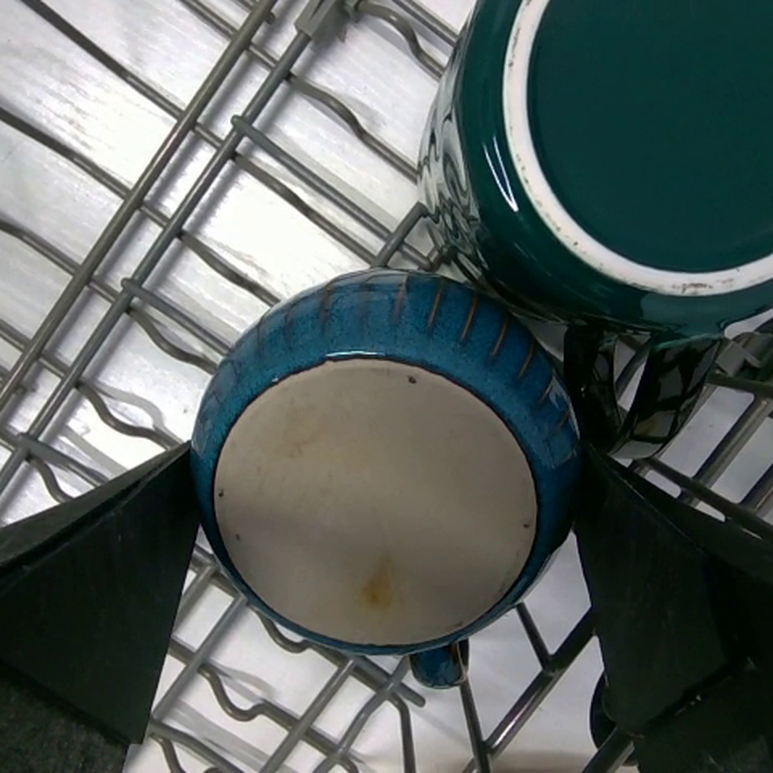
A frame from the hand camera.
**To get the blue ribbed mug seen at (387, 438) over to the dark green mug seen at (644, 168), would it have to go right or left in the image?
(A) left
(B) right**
(B) right

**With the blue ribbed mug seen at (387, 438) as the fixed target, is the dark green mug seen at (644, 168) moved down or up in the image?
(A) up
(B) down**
(B) down

